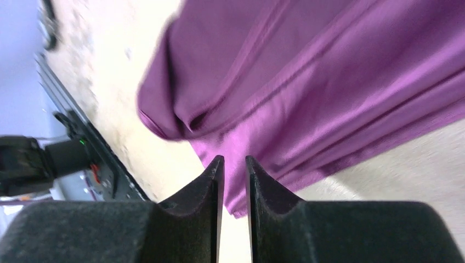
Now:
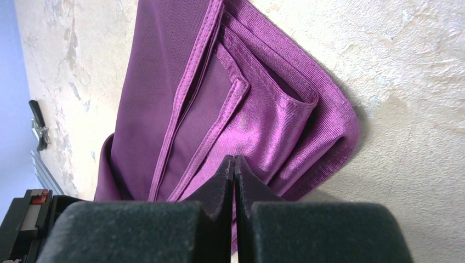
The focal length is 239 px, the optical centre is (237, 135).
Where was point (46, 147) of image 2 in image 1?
[55, 47]
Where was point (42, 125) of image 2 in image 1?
[52, 17]
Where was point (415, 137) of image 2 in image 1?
out of view
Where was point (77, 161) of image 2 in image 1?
[101, 62]
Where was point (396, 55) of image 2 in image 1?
out of view
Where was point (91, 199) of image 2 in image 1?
[116, 108]
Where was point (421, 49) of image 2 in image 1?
out of view
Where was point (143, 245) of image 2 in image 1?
on the gripper
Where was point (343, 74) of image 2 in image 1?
out of view
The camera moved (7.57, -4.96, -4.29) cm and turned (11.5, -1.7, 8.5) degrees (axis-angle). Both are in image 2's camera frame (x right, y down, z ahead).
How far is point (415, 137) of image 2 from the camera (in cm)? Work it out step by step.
In image 1: out of view, so can't triangulate
Depth by eye ≈ 9.4 cm
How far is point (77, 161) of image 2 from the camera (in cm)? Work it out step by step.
In image 1: (101, 62)
Lens distortion: small
Without the rotation = (101, 62) rotated by (-11.5, 1.7, -8.5) degrees = (109, 132)
Shift in x = 109 - 77 = 32 px
Pixels from centre = 109 - 237 = -128 px
Depth = (focal length * move right - pixels from centre * move ahead) / shift = (239 * 7.57 - (-128) * (-4.29)) / 32 = (1809.23 - 549.12) / 32 = 1260.11 / 32 = 39.4 cm
